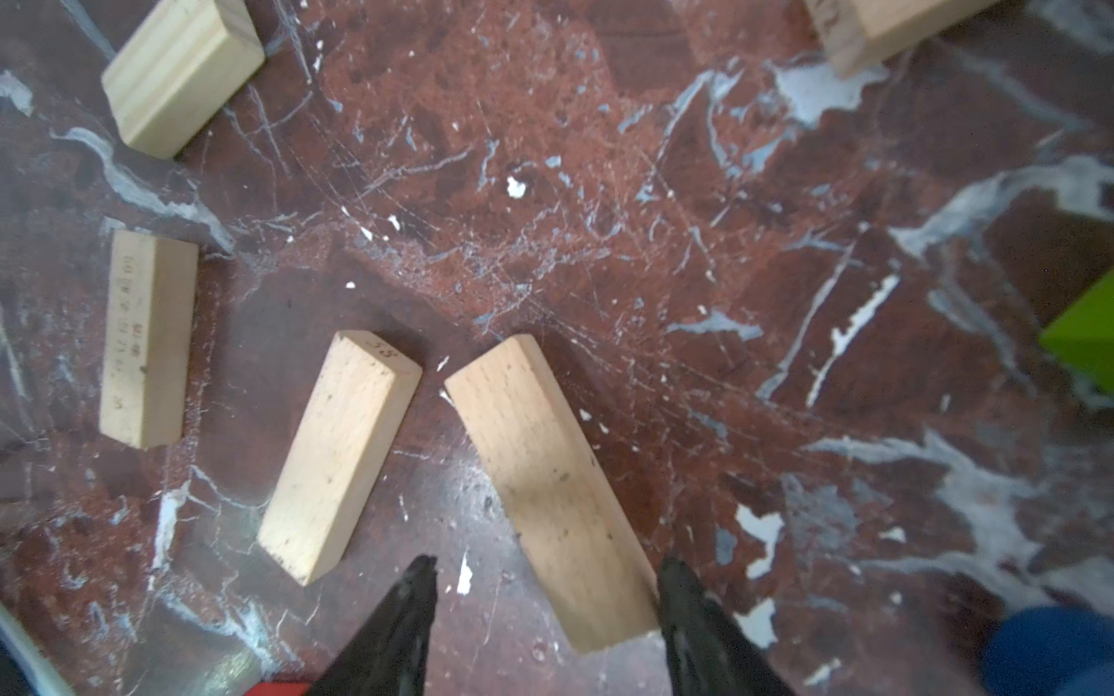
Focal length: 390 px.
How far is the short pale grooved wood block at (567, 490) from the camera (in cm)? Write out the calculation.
Physical span ≈ 2.7 cm
Edges: (510, 519), (603, 472)
Span in the image = √((603 − 510)² + (519 − 472)²) = 104 px
Distance = focal length × physical span / span in the image = 390 × 2.7 / 104 = 10.1 cm
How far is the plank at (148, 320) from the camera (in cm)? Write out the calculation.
Physical span ≈ 7.5 cm
Edges: (137, 447), (156, 237)
Span in the image = √((156 − 137)² + (447 − 237)²) = 211 px
Distance = focal length × physical span / span in the image = 390 × 7.5 / 211 = 13.9 cm
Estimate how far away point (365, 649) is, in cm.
6.6
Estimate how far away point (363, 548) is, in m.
0.136
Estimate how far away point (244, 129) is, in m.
0.146
